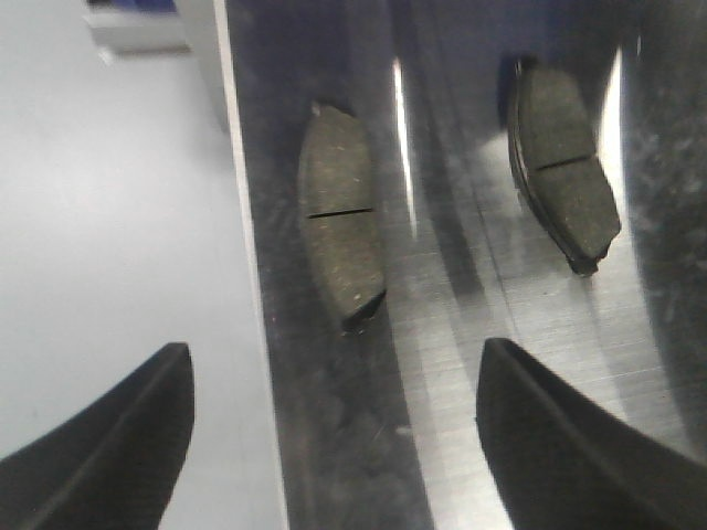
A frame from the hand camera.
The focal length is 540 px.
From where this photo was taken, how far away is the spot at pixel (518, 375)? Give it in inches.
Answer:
It's roughly 3.8 in from the lens.
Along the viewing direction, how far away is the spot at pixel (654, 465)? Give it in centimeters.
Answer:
About 7.0 cm.
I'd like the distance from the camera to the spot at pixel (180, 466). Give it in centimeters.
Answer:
Close to 10.8 cm.
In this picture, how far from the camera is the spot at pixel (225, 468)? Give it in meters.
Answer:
Depth: 0.914 m.
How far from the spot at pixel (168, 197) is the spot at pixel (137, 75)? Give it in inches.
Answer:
Estimated: 10.2 in.
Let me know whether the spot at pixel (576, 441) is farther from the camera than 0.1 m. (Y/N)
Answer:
N
